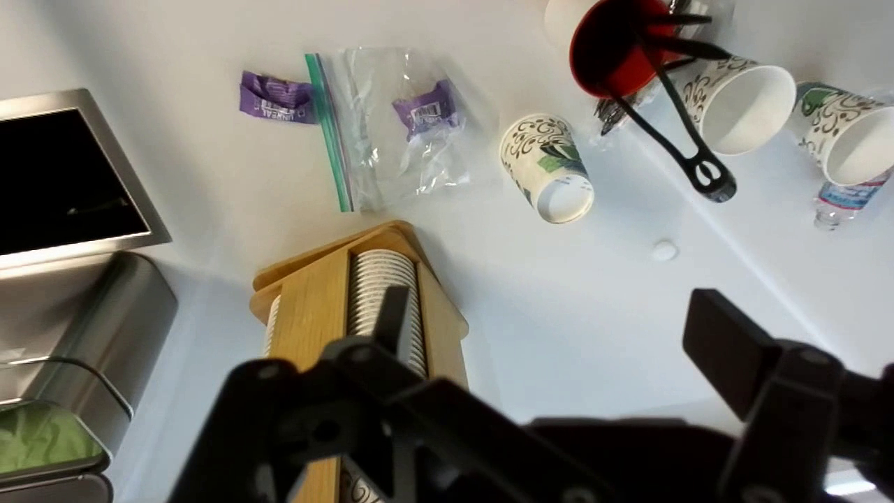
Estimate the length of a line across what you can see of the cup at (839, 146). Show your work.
Actual size ≈ 9.3 cm
Edge pixels: (831, 181), (853, 93)
Size in the image = √((853 - 831)² + (181 - 93)²) = 91 px
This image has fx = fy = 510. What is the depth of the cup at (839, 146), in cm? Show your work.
Depth = focal length × actual size / size in the image = 510 × 9.3 / 91 = 52.1 cm
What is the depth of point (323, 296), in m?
0.57
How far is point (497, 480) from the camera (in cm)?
7.3
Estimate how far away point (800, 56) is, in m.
0.58
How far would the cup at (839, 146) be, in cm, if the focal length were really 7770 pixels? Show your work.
Depth = focal length × actual size / size in the image = 7770 × 9.3 / 91 = 794.1 cm
